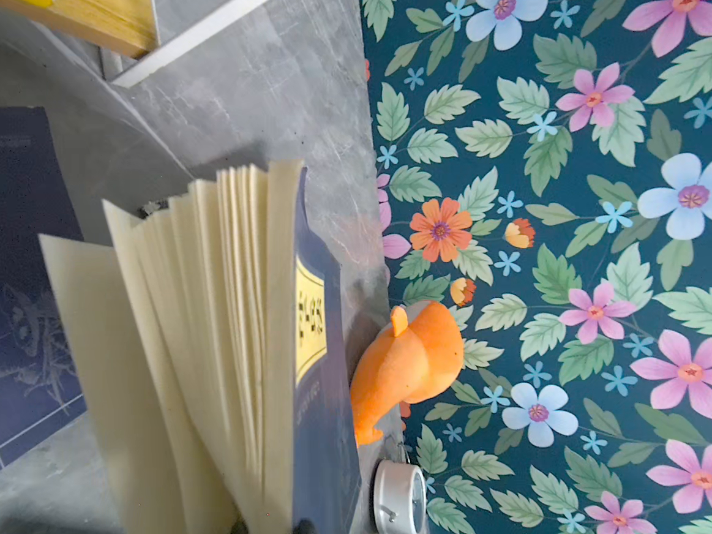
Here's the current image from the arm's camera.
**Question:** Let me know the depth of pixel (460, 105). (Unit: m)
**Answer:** Roughly 0.625 meters.

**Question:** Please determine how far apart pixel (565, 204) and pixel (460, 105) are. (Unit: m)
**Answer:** Roughly 0.185 meters.

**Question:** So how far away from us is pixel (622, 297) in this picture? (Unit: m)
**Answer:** Roughly 0.578 meters.

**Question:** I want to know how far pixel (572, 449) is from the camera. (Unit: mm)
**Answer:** Roughly 612 millimeters.

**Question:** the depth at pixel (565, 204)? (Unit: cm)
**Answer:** Roughly 59.2 centimeters.

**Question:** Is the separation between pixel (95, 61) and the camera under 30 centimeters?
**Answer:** Yes.

